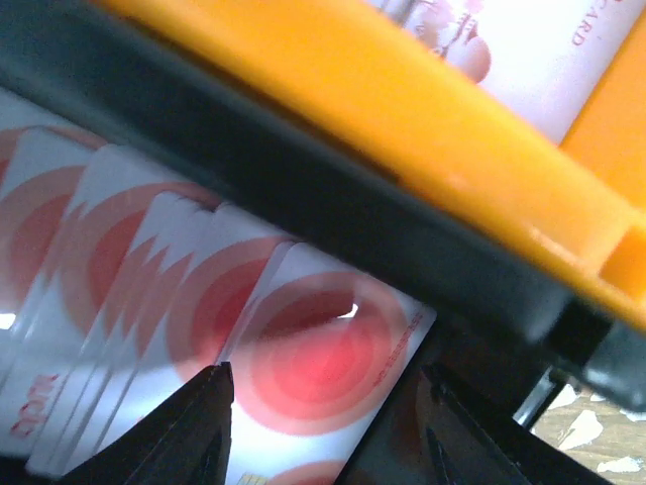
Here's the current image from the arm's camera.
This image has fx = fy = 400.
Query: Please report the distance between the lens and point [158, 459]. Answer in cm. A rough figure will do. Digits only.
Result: 6
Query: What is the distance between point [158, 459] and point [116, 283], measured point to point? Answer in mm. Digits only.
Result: 49
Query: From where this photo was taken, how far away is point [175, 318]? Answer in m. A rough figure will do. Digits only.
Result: 0.10
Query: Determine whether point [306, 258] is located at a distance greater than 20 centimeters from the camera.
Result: no
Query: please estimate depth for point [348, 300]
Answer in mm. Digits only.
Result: 106
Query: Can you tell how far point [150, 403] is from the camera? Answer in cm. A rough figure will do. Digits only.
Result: 10
